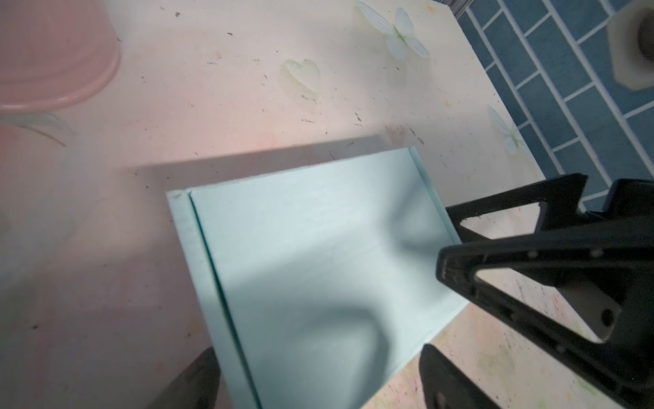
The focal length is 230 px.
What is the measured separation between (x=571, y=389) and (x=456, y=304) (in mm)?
235

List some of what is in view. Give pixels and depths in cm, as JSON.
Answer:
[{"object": "paper box", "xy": [318, 262], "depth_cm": 10.5}]

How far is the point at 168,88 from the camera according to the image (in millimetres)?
144

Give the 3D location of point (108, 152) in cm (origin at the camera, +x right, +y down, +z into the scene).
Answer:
(-10.9, -3.5, 12.0)

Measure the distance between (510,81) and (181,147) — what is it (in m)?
0.576

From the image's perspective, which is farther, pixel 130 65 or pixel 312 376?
pixel 130 65

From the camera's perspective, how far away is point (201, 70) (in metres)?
0.158

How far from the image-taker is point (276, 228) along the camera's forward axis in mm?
101

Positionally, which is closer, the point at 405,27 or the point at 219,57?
the point at 219,57

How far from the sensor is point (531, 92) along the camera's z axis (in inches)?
16.38

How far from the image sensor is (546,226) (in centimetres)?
14.3

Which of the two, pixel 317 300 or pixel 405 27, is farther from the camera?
pixel 405 27

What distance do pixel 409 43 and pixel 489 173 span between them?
0.640 ft

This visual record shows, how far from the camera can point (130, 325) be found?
103 mm

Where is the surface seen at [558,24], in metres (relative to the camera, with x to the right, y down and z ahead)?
(0.387, -0.300, 0.372)

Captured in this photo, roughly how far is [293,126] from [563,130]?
500 millimetres

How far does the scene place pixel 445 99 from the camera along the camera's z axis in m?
0.307

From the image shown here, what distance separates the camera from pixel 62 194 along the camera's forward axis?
0.107 metres
